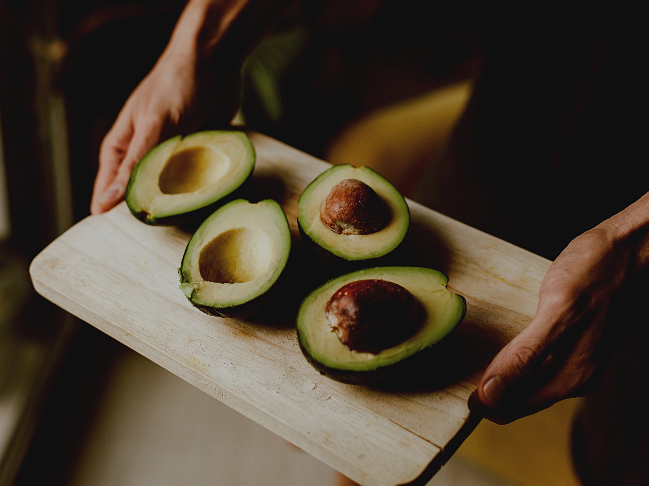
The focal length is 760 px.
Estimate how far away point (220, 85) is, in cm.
61.7
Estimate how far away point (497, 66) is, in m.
0.621
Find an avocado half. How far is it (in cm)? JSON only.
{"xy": [394, 356], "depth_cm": 41.6}
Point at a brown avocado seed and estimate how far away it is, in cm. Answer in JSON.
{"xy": [373, 315], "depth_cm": 41.3}
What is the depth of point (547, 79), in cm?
59.1
